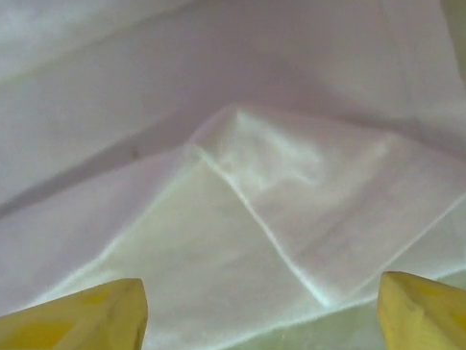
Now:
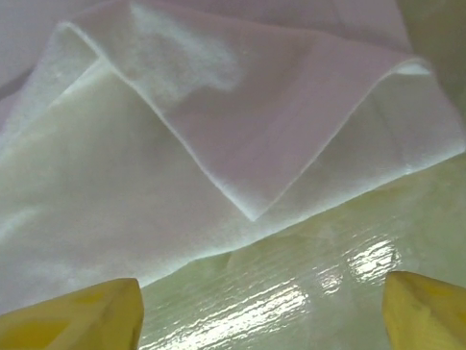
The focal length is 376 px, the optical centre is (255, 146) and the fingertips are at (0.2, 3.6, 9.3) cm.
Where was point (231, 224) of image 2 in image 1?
[301, 303]
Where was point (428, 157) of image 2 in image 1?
out of view
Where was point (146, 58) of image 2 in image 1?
[242, 155]
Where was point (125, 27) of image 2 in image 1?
[229, 131]
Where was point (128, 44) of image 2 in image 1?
[228, 143]
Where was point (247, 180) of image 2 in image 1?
[324, 272]
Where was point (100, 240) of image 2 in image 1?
[179, 309]
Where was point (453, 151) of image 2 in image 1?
out of view
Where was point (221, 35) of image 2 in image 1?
[311, 135]
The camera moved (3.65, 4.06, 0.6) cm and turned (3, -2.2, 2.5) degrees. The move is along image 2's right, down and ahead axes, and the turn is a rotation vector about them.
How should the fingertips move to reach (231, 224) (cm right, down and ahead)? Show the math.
Match in image 1: (301, 303)
Lens distortion: small
Without the rotation = (301, 303) rotated by (-3, 2.2, -2.5) degrees = (324, 325)
Shift in y = 325 − 224 = 101 px
Pixels from centre = 325 − 146 = 179 px
Depth = (focal length × move down − pixels from centre × move ahead) ÷ shift = (376 × 4.06 − 179 × 0.6) ÷ 101 = (1526.56 − 107.4) ÷ 101 = 1419.16 ÷ 101 = 14.1 cm
Right of the camera = (x − centre x) × depth ÷ focal length = (231 − 255) × 14.1 ÷ 376 = -0.9 cm
Down from the camera = (y − centre y) × depth ÷ focal length = (224 − 146) × 14.1 ÷ 376 = 2.9 cm
From the fingertips = (right, down, depth) − fingertips = (-0.9, 2.9, 14.1) − (0.2, 3.6, 9.3) = (-1.1, -0.7, 4.8) cm
Between the fingers? no
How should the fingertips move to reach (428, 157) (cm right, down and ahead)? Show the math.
Match in image 1: out of view, so can't triangulate
Estimated depth ≈ 13.5 cm
Right of the camera = (x − centre x) × depth ÷ focal length = (428 − 255) × 13.5 ÷ 376 = 6.2 cm
Down from the camera = (y − centre y) × depth ÷ focal length = (157 − 146) × 13.5 ÷ 376 = 0.4 cm
From the fingertips = (right, down, depth) − fingertips = (6.2, 0.4, 13.5) − (0.2, 3.6, 9.3) = (6.0, -3.2, 4.2) cm
Between the fingers? no
